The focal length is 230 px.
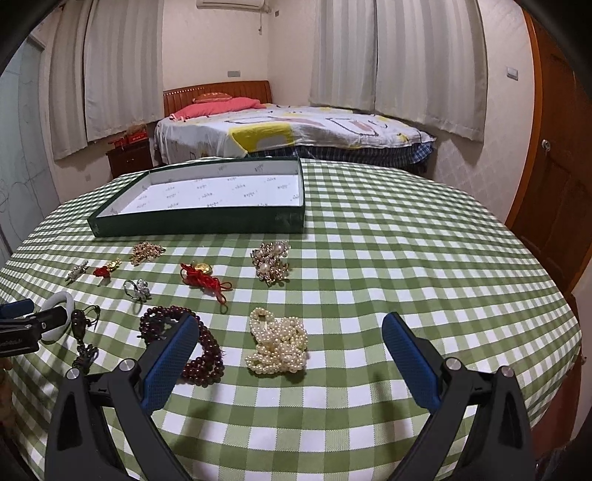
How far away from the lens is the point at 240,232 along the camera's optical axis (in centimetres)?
25.9

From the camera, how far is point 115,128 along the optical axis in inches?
60.99

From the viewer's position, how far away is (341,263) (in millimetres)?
218

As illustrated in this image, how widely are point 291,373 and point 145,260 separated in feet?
0.654

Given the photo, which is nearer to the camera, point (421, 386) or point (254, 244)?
point (421, 386)

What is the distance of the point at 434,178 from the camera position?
53.17 inches

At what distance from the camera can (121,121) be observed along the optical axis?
155.7 centimetres

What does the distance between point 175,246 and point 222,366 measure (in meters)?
0.162

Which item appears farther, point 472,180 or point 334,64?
point 334,64

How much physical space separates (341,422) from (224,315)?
11.7 cm

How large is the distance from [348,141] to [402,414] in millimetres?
931

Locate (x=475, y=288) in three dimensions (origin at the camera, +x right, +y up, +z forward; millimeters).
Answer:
(205, -37, 183)

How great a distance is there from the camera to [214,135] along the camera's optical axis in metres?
0.642

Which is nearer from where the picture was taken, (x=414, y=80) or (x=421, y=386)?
(x=421, y=386)

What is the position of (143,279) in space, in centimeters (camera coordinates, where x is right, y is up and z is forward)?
(-14.8, -2.6, 19.8)

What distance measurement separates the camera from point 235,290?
19.1 cm

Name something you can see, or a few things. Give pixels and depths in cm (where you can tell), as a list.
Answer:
- wooden door [555,147]
- dark red bead bracelet [205,343]
- bed [296,129]: 67.3 cm
- silver ring [136,289]
- dark corded pendant [80,331]
- round table [407,241]: 24.8 cm

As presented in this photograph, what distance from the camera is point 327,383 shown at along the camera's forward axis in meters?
0.125
